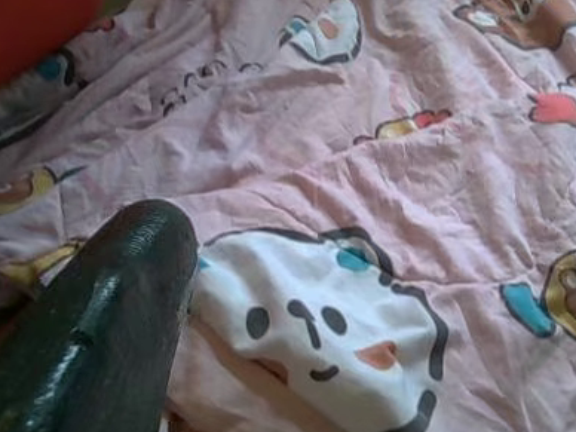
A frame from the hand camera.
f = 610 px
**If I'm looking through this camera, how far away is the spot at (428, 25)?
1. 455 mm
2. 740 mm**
2

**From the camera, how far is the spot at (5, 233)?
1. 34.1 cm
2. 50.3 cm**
2

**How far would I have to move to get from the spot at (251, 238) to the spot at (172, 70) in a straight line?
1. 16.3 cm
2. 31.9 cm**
2

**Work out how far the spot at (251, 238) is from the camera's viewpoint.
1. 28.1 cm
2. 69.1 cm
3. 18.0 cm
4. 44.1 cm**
4

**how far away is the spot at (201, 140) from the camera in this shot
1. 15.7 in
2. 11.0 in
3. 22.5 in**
3

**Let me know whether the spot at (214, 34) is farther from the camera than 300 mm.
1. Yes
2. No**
1

